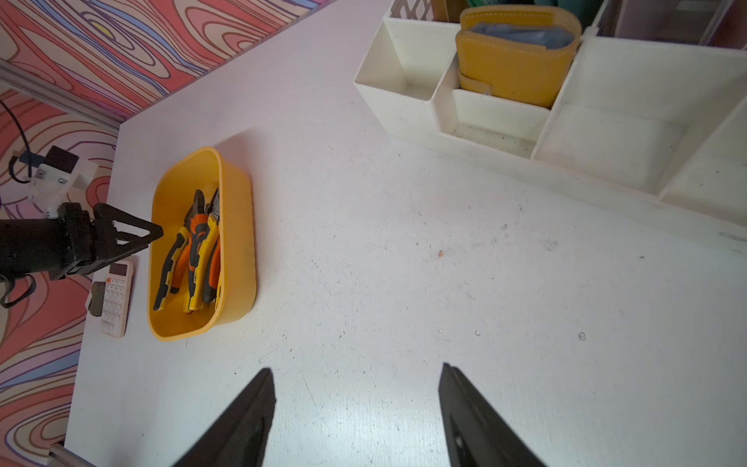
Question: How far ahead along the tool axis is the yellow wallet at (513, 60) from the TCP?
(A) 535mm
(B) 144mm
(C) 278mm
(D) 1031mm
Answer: B

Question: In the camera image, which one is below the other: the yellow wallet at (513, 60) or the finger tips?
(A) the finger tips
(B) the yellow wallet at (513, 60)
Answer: A

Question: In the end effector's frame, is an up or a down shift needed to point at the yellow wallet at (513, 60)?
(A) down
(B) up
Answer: B

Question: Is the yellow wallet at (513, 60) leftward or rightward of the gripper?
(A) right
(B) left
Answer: A

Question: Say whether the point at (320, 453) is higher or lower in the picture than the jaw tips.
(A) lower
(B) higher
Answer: A

